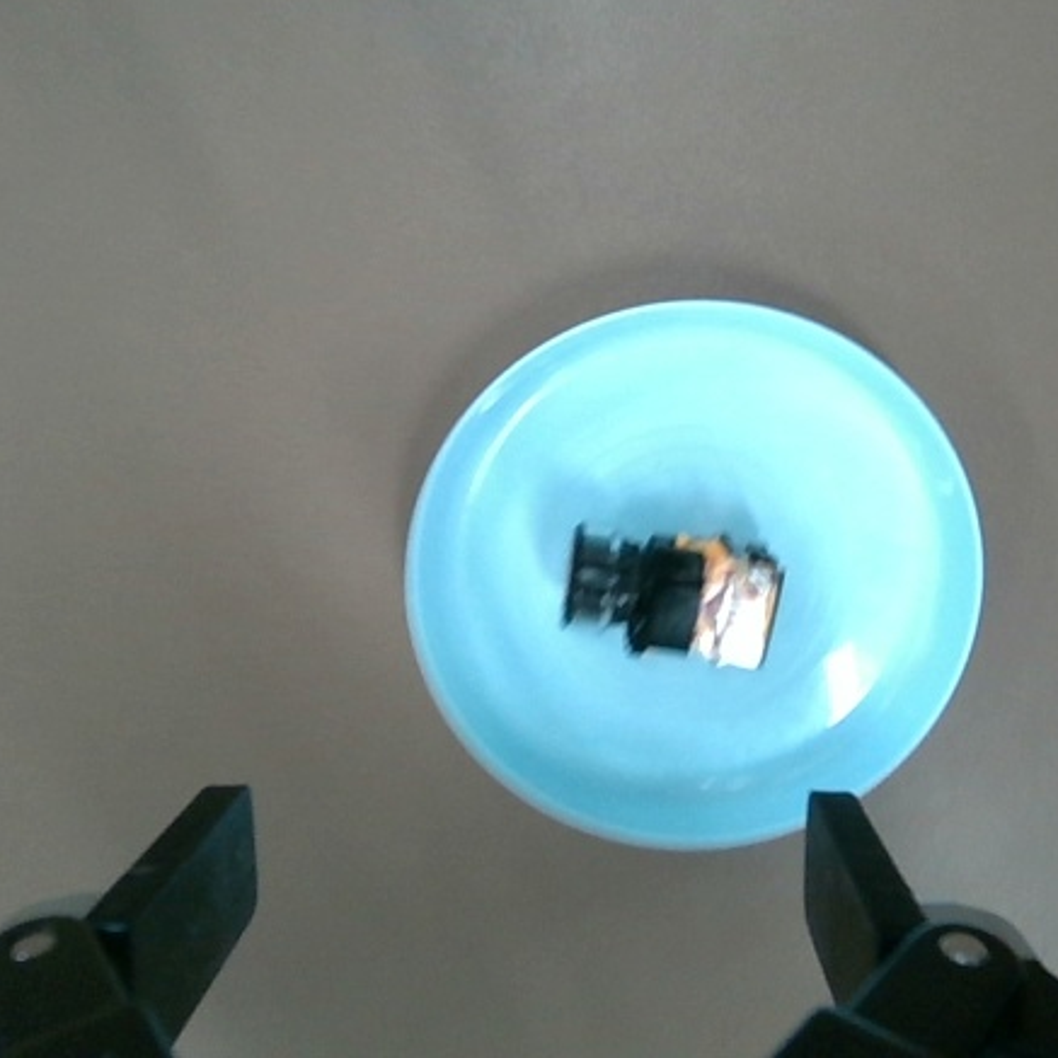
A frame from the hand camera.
Question: Hey, how wide's the orange switch (centimetres)? Round it.
Answer: Approx. 4 cm.

Question: What's the distance from my viewpoint to the orange switch (centimetres)? Round it.
Answer: Approx. 30 cm.

Question: How much does the orange switch measure along its longest side (centimetres)? Round it.
Answer: Approx. 7 cm.

